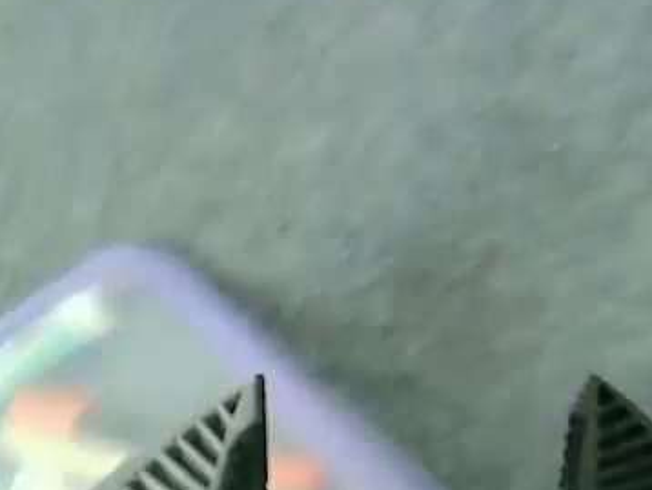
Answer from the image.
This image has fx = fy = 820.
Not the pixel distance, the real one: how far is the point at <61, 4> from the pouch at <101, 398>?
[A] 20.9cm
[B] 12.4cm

[A] 20.9cm

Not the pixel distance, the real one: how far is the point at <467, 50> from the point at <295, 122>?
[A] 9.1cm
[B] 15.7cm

[A] 9.1cm

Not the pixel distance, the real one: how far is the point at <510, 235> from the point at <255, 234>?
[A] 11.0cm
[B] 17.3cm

[A] 11.0cm

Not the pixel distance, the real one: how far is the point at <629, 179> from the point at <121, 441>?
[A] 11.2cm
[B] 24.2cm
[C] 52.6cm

[B] 24.2cm

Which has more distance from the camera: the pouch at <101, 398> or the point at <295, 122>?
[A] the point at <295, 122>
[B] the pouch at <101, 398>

[A] the point at <295, 122>

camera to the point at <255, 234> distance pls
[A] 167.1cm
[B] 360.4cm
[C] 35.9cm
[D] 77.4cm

[C] 35.9cm

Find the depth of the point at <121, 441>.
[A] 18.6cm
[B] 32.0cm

[B] 32.0cm

